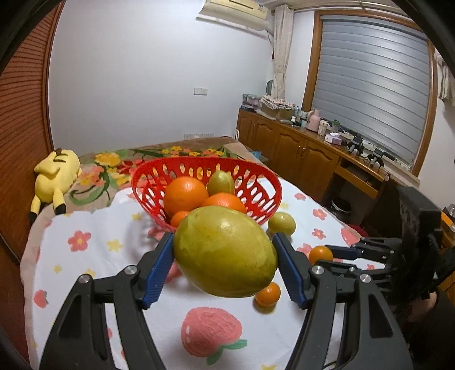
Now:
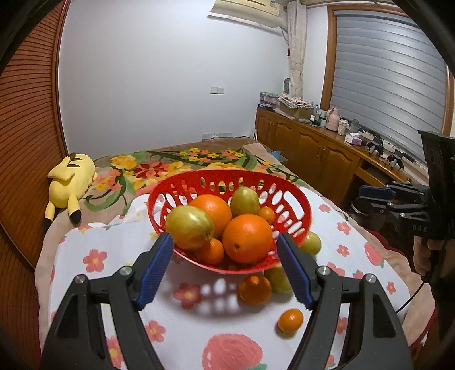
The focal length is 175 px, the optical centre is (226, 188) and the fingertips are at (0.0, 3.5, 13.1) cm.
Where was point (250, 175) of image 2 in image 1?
[227, 162]
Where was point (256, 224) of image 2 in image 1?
[229, 200]
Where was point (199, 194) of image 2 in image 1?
[178, 177]
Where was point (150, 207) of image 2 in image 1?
[133, 187]
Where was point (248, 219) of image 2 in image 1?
[222, 196]
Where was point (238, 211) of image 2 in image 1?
[214, 192]
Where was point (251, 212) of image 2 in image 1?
[226, 191]
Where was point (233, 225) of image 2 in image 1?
[207, 201]
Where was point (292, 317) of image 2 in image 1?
[269, 289]
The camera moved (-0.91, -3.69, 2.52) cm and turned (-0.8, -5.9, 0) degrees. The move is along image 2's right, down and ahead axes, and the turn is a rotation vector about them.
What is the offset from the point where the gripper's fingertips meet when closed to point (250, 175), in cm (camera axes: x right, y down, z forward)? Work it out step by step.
Match in image 1: (227, 162)
Lens distortion: small
Without the rotation = (227, 162) rotated by (0.8, 5.9, 0) degrees = (245, 159)
Shift in y = 159 − 175 = -16 px
Pixels from centre = 159 − 188 = -29 px
Depth = (focal length × move down − pixels from centre × move ahead) ÷ shift = (175 × (-3.69) − (-29) × 2.52) ÷ (-16) = (-645.75 − (-73.08)) ÷ (-16) = -572.67 ÷ (-16) = 35.8 cm
Right of the camera ≈ 5.1 cm
Down from the camera ≈ -2.7 cm
Offset = (right, down, depth) − fingertips = (5.1, -2.7, 35.8) − (0.0, 3.5, 13.1) = (5.1, -6.2, 22.7) cm
Between the fingers? no
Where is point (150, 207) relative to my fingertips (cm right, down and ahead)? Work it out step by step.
Match in image 1: (133, 187)
Lens distortion: too large to triangulate
Estimated depth ≈ 22.0 cm
Right of the camera ≈ -10.3 cm
Down from the camera ≈ 2.5 cm
Offset = (right, down, depth) − fingertips = (-10.3, 2.5, 22.0) − (0.0, 3.5, 13.1) = (-10.3, -1.0, 8.9) cm
Between the fingers? no
